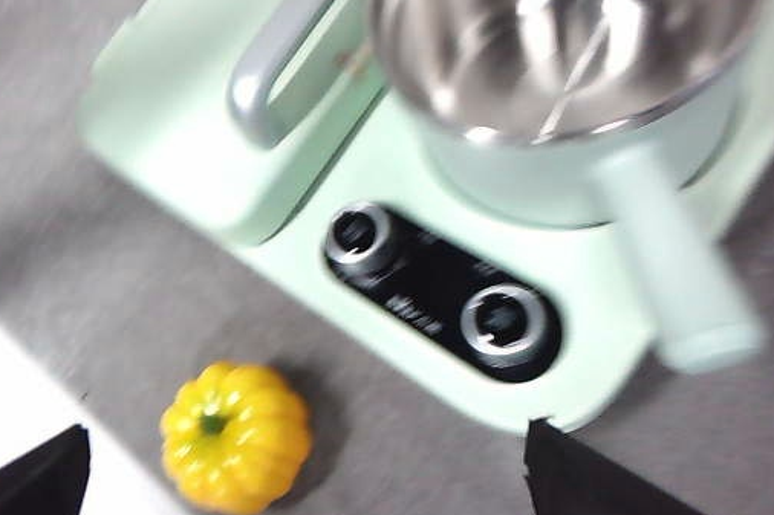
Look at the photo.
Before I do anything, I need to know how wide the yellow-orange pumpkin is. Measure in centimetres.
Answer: Just about 8.1 cm.
